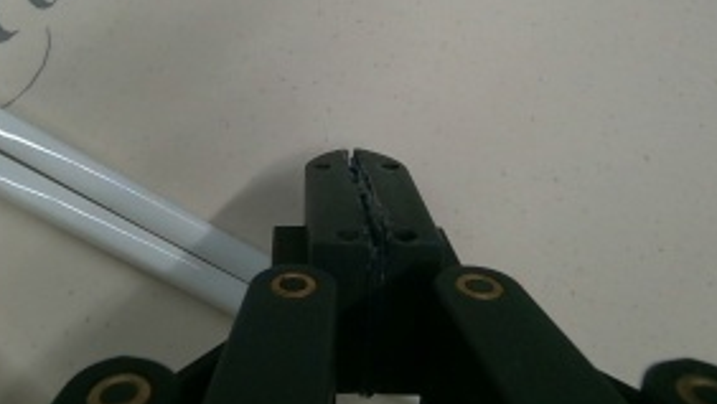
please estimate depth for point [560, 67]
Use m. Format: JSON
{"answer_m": 0.139}
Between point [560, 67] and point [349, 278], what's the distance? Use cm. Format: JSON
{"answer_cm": 9.0}
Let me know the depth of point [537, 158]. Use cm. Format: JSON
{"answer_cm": 13.2}
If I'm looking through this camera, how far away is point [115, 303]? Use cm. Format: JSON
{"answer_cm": 10.4}
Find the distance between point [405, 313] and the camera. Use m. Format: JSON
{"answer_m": 0.080}
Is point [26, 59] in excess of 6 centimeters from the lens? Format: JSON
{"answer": true}
